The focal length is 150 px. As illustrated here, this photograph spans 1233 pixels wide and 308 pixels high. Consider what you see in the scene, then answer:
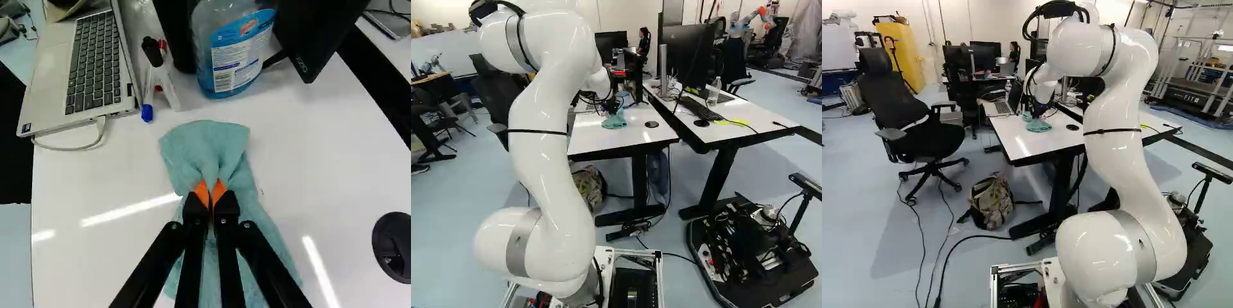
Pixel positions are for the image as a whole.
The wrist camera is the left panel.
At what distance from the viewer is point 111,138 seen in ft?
0.848

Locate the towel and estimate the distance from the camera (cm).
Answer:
(209, 151), 18.5 cm

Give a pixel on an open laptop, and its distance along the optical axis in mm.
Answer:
[83,71], 291 mm

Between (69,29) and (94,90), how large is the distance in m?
0.217

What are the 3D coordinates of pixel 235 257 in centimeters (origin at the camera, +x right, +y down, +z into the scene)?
(1.6, 6.4, 9.9)

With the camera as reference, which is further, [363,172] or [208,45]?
[363,172]

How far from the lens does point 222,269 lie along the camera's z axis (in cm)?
9.2

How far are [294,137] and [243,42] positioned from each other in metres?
0.153

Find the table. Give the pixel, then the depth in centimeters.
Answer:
(109, 176), 23.8 centimeters

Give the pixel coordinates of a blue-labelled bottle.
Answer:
[233,51]

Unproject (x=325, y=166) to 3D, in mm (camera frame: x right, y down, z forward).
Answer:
(169, 10, 226)

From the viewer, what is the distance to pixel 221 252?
0.102m

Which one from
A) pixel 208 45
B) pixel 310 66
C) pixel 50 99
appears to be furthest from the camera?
pixel 50 99

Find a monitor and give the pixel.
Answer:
(327, 32)

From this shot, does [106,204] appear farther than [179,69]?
No

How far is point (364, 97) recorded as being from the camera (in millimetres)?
259

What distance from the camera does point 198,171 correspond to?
0.185 meters

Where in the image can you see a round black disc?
(393, 247)

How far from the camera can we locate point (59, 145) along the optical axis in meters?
0.258

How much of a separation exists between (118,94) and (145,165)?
14.1 cm

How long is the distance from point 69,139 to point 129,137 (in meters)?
0.109

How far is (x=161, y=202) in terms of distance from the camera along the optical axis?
22.1 centimetres

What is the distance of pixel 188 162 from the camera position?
191mm
